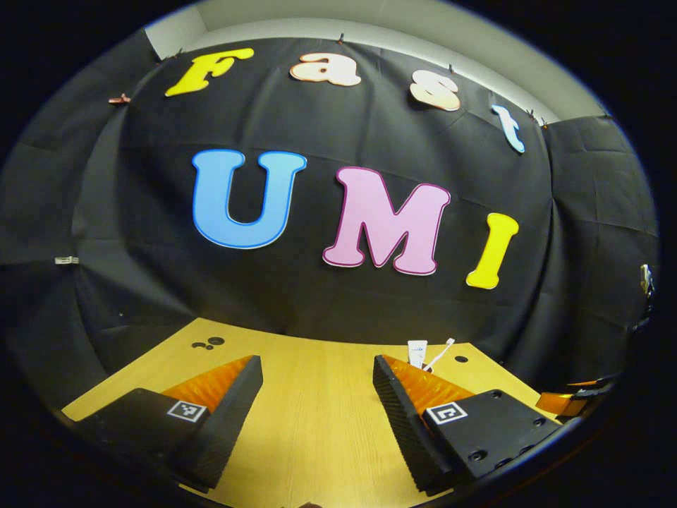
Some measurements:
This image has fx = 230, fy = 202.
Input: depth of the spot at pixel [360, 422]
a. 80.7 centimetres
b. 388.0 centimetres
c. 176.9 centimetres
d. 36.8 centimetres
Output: d. 36.8 centimetres
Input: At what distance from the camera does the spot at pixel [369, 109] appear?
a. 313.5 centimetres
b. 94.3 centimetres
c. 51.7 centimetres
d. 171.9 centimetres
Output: c. 51.7 centimetres
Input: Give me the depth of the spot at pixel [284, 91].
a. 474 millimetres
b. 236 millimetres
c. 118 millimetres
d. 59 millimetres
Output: a. 474 millimetres
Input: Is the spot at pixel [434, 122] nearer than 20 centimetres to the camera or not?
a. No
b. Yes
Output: a. No
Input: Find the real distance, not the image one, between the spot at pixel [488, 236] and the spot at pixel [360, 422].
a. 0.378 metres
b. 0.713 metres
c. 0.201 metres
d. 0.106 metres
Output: b. 0.713 metres
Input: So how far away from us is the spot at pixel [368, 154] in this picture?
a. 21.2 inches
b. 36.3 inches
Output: a. 21.2 inches
